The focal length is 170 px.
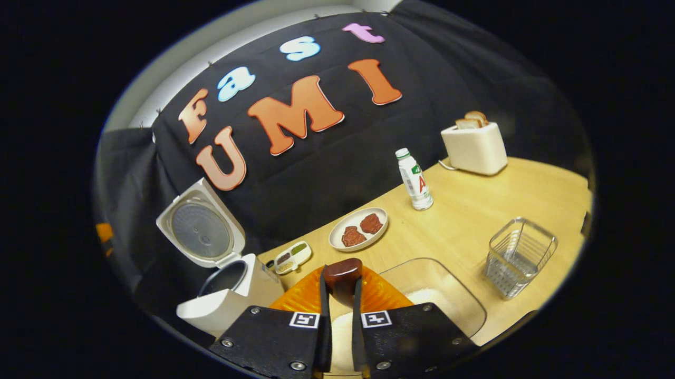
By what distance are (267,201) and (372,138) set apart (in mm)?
600

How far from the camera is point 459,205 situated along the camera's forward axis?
0.37 meters

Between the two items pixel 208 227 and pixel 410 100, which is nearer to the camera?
pixel 208 227

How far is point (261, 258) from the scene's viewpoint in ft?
2.24

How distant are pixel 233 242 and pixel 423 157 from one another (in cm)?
86.7

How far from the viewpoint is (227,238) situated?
378 mm

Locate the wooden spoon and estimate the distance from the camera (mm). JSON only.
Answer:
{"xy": [343, 275], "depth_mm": 99}

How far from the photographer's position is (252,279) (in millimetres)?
273

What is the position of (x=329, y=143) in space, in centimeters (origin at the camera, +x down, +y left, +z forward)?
(-24.0, 4.9, 69.9)

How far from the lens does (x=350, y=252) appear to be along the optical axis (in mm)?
464

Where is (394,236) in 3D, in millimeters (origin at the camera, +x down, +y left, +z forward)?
(133, -146, 423)

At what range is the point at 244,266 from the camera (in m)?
0.33

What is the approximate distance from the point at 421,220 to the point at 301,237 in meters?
0.53

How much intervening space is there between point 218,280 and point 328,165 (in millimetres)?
657

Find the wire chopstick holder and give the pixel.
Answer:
(519, 255)

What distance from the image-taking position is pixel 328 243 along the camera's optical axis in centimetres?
57.2

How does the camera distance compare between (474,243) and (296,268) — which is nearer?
(474,243)

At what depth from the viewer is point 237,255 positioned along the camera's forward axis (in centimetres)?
39.5

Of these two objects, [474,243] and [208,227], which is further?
[208,227]
